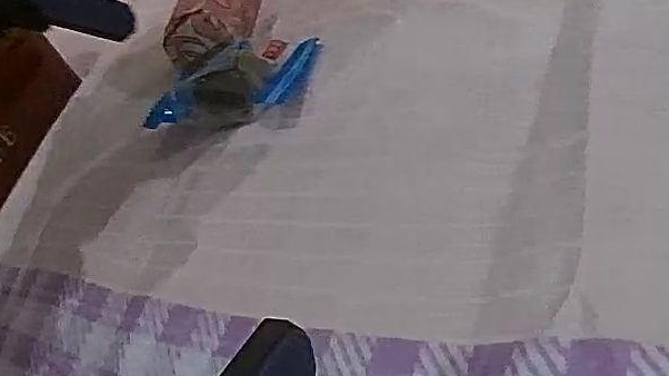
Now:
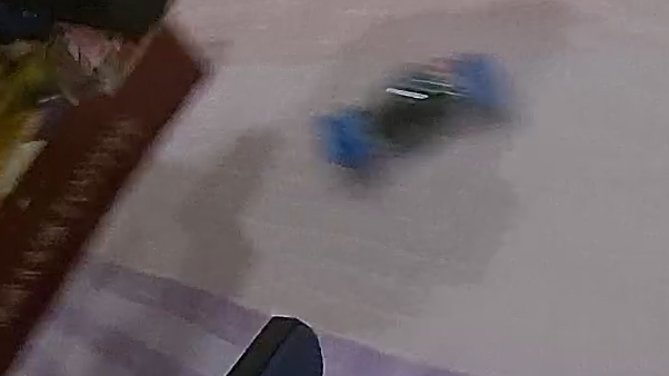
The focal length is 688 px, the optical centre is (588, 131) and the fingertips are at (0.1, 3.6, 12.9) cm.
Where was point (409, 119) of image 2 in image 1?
[234, 100]
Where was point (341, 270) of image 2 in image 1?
[189, 246]
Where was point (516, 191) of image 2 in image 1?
[332, 158]
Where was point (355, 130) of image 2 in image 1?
[188, 115]
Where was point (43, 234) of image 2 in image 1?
out of view
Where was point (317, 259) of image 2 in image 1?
[168, 239]
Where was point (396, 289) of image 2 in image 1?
[236, 259]
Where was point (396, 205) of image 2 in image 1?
[229, 181]
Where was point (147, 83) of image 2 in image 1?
[22, 98]
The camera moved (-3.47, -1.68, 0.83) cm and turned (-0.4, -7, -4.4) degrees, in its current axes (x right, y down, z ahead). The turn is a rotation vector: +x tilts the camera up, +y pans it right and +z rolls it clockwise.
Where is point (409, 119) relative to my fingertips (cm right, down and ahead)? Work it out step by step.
In image 1: (234, 100)
Lens distortion: too large to triangulate
Depth by eye ≈ 21.8 cm
Right of the camera = (x - centre x) * depth / focal length = (409 - 588) * 21.8 / 688 = -5.7 cm
Down from the camera = (y - centre y) * depth / focal length = (119 - 131) * 21.8 / 688 = -0.4 cm
From the fingertips = (right, down, depth) - fingertips = (-5.7, -0.4, 21.8) - (0.1, 3.6, 12.9) = (-5.8, -4.0, 8.9) cm
Is that point where the fingertips would close? no
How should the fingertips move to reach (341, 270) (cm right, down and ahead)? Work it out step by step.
In image 1: (189, 246)
Lens distortion: large, but it has little effect on this depth
With the camera's turn undone = (189, 246) rotated by (0.4, 7, 4.4) degrees = (288, 208)
Parallax in y = 208 - 270 = -62 px
Pixels from centre = 208 - 131 = 77 px
Depth = (focal length * move down - pixels from centre * move ahead) / parallax = (688 * (-1.68) - 77 * 0.83) / (-62) = (-1155.84 - 63.91) / (-62) = -1219.75 / (-62) = 19.7 cm
Right of the camera ≈ -7.5 cm
Down from the camera ≈ 4.2 cm
From the fingertips = (right, down, depth) - fingertips = (-7.5, 4.2, 19.7) - (0.1, 3.6, 12.9) = (-7.6, 0.6, 6.8) cm
Is that point where the fingertips would close? no
